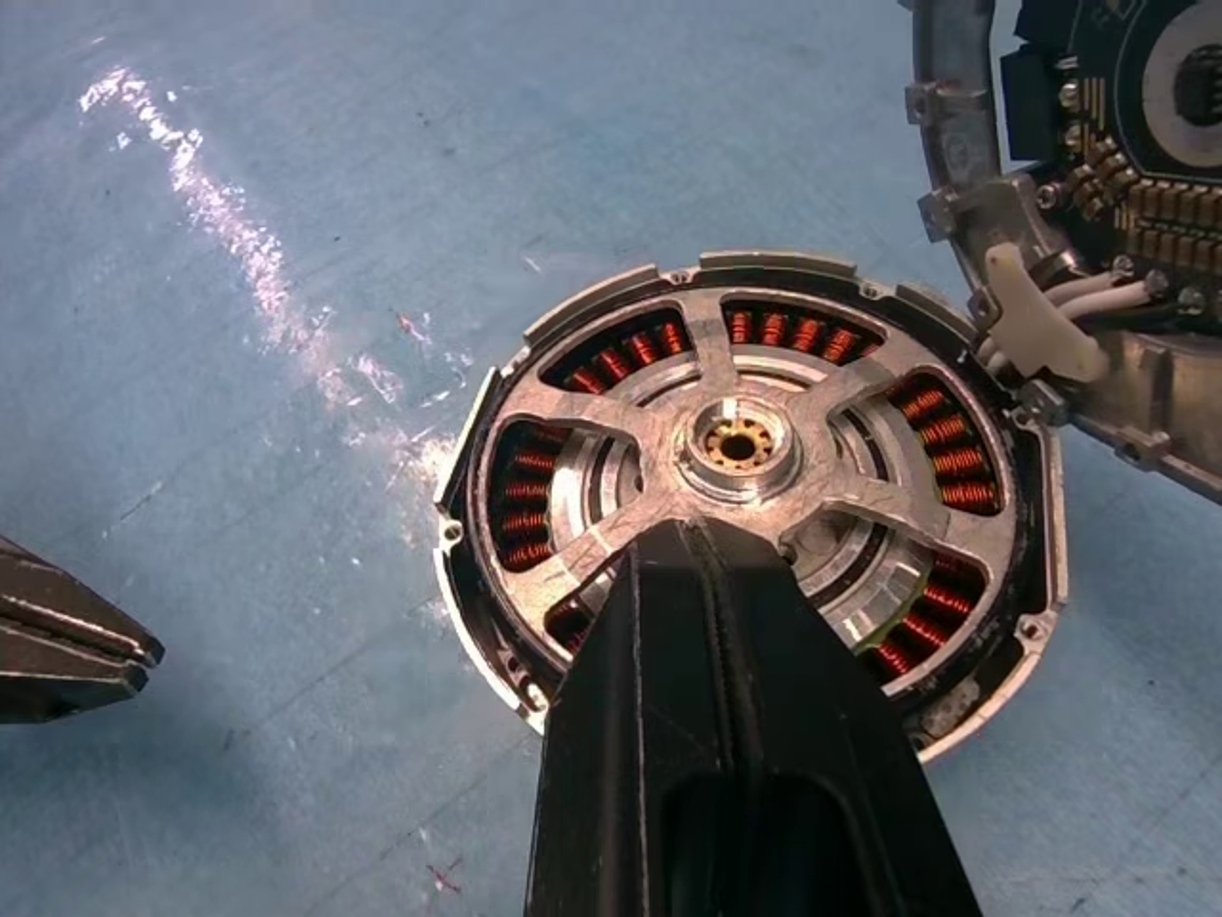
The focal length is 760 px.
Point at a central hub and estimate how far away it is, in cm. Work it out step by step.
Position in the image: (736, 444)
Endpoints: (680, 448), (797, 448)
Size in the image = 797 - 680 = 117 px
Physical size: about 1.7 cm
Distance from the camera = focal length * physical size / size in the image = 760 * 1.7 / 117 = 11.0 cm
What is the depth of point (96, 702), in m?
0.12
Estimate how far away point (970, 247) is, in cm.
11.5
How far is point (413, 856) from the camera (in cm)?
12.8
